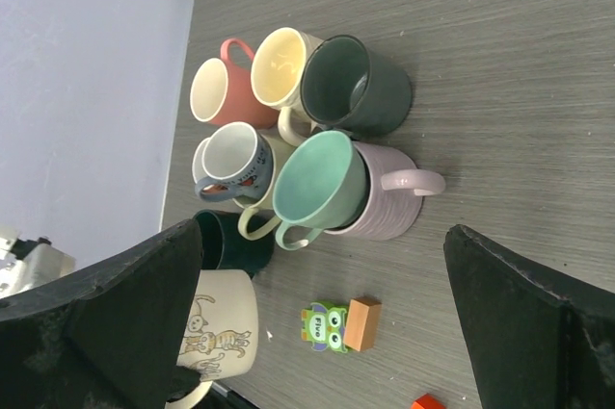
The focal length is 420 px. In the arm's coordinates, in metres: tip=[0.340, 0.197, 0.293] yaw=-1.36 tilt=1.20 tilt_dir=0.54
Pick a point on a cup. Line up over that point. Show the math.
Cup: pixel (226, 103)
Spot straight below the gripper: (532, 255)
Gap right in the picture ≈ -0.302 m
Gap up in the picture ≈ 0.185 m
Picture right, in the arm's axes = (cos(yaw), sin(yaw)) = (cos(-1.36), sin(-1.36)) = (0.209, -0.978)
Picture up, in the arm's axes = (-sin(yaw), cos(yaw)) = (0.978, 0.209)
Move = gap right * picture right + gap up * picture up = -0.302 * (0.209, -0.978) + 0.185 * (0.978, 0.209) = (0.118, 0.334) m
Target = tip + move = (0.340, 0.197) + (0.118, 0.334) = (0.458, 0.531) m
Length of the move = sqrt(0.118^2 + 0.334^2) = 0.354 m
Lined up before the move (within 0.02 m)? 0.354 >= 0.02, so no
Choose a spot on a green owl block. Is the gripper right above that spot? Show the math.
Green owl block: pixel (325, 317)
Spot straight below the gripper: (532, 255)
Gap right in the picture ≈ -0.225 m
Gap up in the picture ≈ -0.065 m
Picture right, in the arm's axes = (cos(yaw), sin(yaw)) = (cos(-1.36), sin(-1.36)) = (0.209, -0.978)
Picture up, in the arm's axes = (-sin(yaw), cos(yaw)) = (0.978, 0.209)
Move = gap right * picture right + gap up * picture up = -0.225 * (0.209, -0.978) + (-0.065) * (0.978, 0.209) = (-0.111, 0.206) m
Target = tip + move = (0.340, 0.197) + (-0.111, 0.206) = (0.229, 0.403) m
Length of the move = sqrt((-0.111)^2 + 0.206^2) = 0.234 m
Lined up (within 0.02 m)? 0.234 >= 0.02, so no
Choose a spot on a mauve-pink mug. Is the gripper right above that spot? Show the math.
Mauve-pink mug: pixel (402, 183)
Spot straight below the gripper: (532, 255)
Gap right in the picture ≈ -0.081 m
Gap up in the picture ≈ 0.061 m
Picture right, in the arm's axes = (cos(yaw), sin(yaw)) = (cos(-1.36), sin(-1.36)) = (0.209, -0.978)
Picture up, in the arm's axes = (-sin(yaw), cos(yaw)) = (0.978, 0.209)
Move = gap right * picture right + gap up * picture up = -0.081 * (0.209, -0.978) + 0.061 * (0.978, 0.209) = (0.043, 0.092) m
Target = tip + move = (0.340, 0.197) + (0.043, 0.092) = (0.383, 0.289) m
Length of the move = sqrt(0.043^2 + 0.092^2) = 0.102 m
Lined up (within 0.02 m)? 0.102 >= 0.02, so no
